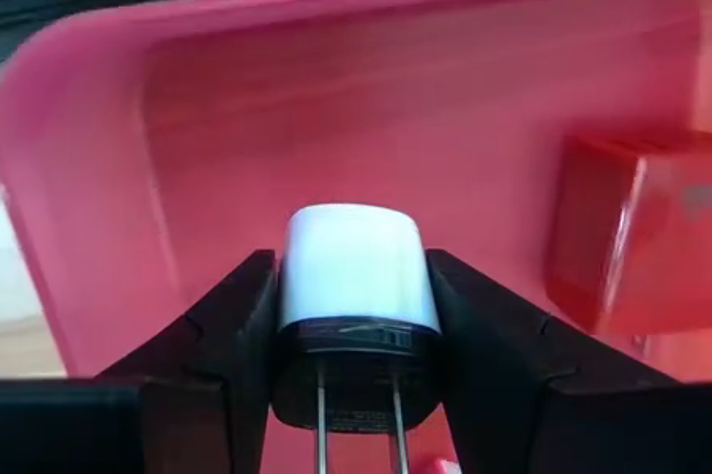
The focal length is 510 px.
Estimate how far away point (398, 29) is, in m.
0.14
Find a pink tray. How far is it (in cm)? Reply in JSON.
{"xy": [92, 128], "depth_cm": 13.4}
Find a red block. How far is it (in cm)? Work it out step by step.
Location: (651, 223)
Opposite edges: (639, 334), (674, 130)
Size in the image = √((674 − 639)² + (334 − 130)²) = 207 px
Physical size ≈ 6.1 cm
Depth = focal length × physical size / size in the image = 510 × 6.1 / 207 = 15.0 cm
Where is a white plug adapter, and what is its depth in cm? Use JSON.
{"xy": [354, 272], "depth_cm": 8.7}
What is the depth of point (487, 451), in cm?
7.4
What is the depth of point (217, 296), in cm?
8.2
